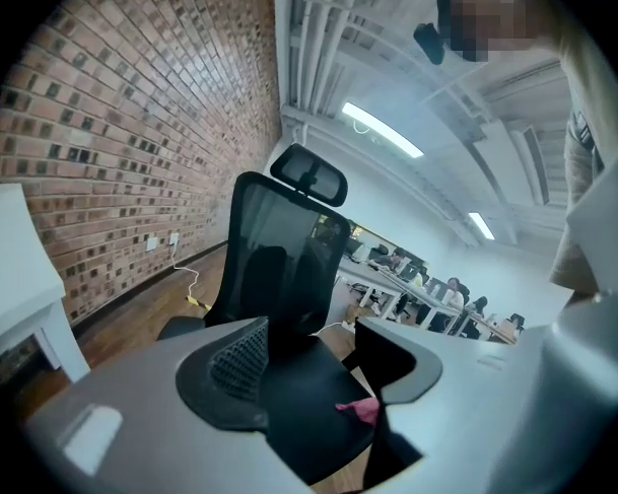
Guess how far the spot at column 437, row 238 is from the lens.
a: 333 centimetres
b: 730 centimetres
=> a
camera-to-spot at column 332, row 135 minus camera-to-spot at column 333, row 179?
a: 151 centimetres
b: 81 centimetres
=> a
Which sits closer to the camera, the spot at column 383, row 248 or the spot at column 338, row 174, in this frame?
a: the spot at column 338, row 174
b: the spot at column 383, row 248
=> a
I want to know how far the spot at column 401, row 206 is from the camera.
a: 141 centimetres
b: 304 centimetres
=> b
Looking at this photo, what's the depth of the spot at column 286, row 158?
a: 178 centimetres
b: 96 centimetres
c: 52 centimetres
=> c
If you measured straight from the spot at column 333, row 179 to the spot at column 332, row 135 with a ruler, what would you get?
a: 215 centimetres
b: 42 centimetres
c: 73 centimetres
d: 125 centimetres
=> a
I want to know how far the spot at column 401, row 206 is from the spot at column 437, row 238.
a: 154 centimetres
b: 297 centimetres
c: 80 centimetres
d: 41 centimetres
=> a
